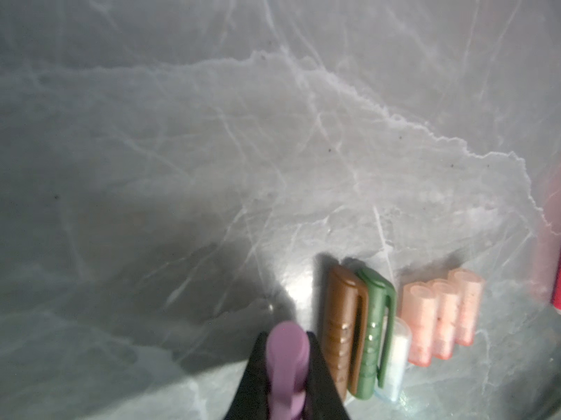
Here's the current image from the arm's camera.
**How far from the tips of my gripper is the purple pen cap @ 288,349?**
2.2 centimeters

